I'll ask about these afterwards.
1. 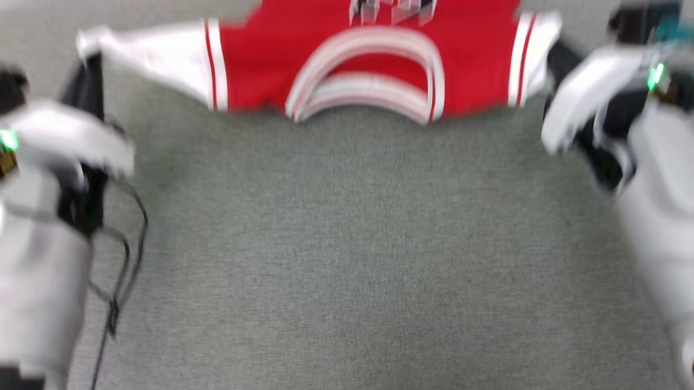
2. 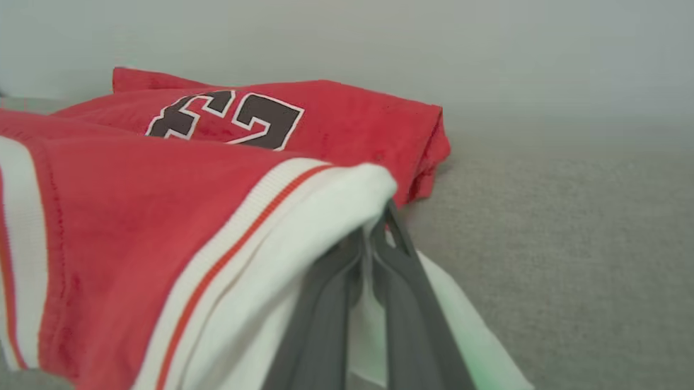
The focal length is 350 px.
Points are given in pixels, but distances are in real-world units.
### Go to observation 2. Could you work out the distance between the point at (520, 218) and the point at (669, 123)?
0.330m

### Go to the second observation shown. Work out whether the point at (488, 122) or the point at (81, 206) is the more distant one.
the point at (488, 122)

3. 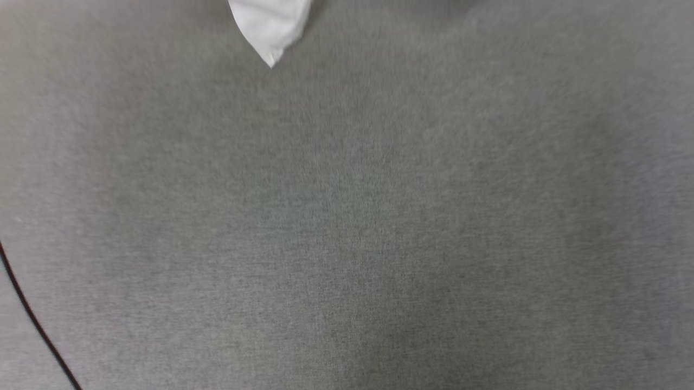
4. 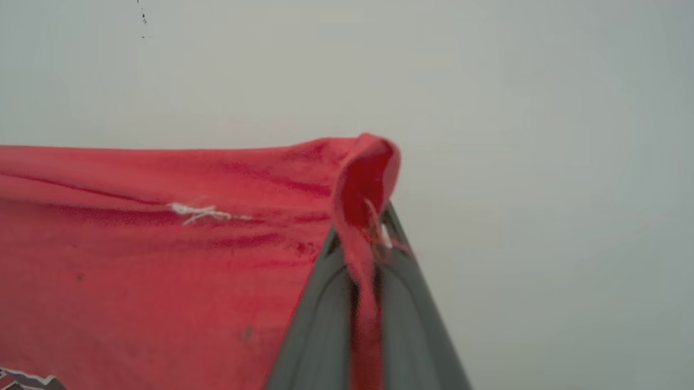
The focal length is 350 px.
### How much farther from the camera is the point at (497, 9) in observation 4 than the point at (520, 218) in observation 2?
0.106m

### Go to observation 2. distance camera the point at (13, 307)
0.143m

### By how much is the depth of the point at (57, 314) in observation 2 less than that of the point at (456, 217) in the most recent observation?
0.209m

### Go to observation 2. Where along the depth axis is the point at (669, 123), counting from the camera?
0.369m

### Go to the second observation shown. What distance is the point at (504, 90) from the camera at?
0.391m

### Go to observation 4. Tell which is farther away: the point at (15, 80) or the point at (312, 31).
the point at (15, 80)

